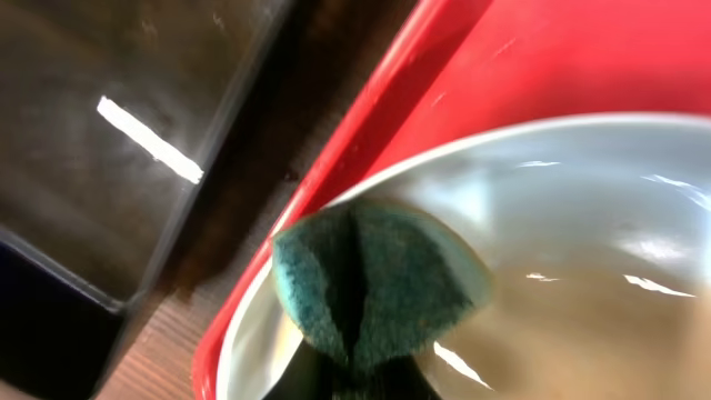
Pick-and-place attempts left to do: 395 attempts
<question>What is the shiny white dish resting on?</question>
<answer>The white dish is resting on a red tray-like surface.</answer>
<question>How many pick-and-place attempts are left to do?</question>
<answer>There are 395 attempts left to do.</answer>
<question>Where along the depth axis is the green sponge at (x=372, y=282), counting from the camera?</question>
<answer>~7.0 centimetres</answer>
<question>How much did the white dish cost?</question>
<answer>Can't tell from the photo.</answer>
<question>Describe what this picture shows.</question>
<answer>A blurry close-up shows a dark green, sponge-like object at the gripper above a glossy white dish on a red tray, with a dark tray to the left on a wooden surface.</answer>
